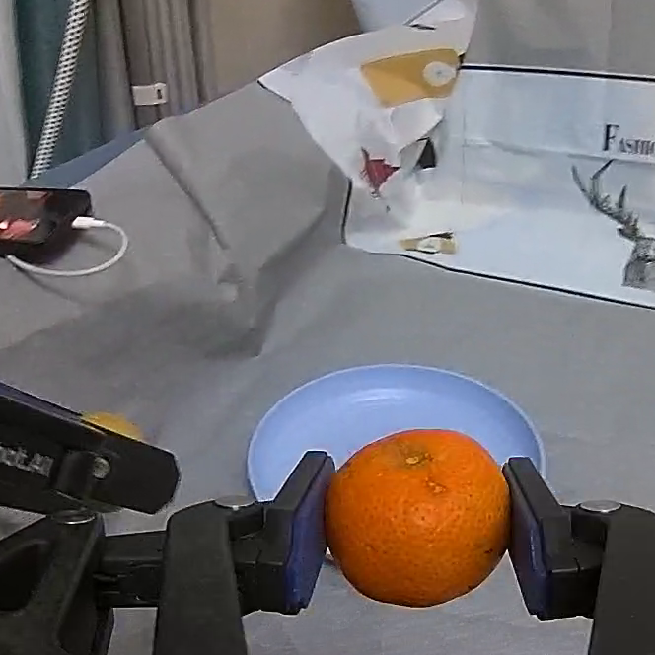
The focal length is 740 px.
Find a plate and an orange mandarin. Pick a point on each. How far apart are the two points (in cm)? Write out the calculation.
Plate: pixel (388, 407), depth ≈ 53.7 cm
Orange mandarin: pixel (414, 516), depth ≈ 11.2 cm
Gap in the image plane ≈ 5.0 cm
Depth gap = 53.7 - 11.2 = 42.5 cm
Straight-line distance = sqrt(gap in the image plane^2 + depth gap^2) = sqrt(5.0^2 + 42.5^2) = 42.8 cm
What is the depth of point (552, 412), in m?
0.55
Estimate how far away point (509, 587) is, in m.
0.40
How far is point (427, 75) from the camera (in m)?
0.78
